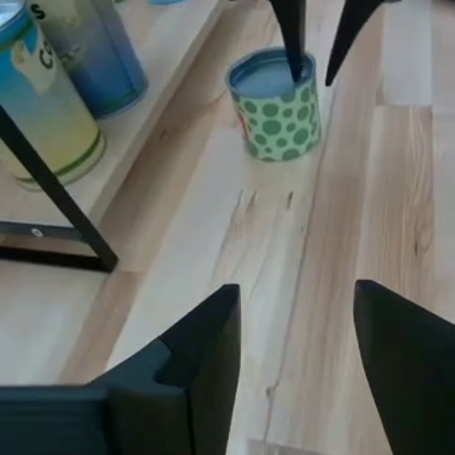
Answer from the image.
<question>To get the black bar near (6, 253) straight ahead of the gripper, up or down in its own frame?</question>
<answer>For pointing at the black bar near (6, 253), the required vertical shift in the gripper frame is down.</answer>
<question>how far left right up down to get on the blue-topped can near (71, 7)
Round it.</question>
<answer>Needs 13cm to the left and 9cm up to point at the blue-topped can near (71, 7).</answer>
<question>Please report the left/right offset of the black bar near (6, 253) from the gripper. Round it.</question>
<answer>Roughly 20cm to the left for the black bar near (6, 253).</answer>
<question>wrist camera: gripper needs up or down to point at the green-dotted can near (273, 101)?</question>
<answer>Move the hand up.</answer>
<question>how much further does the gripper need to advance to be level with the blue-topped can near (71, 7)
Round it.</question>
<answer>That'd be 21cm.</answer>
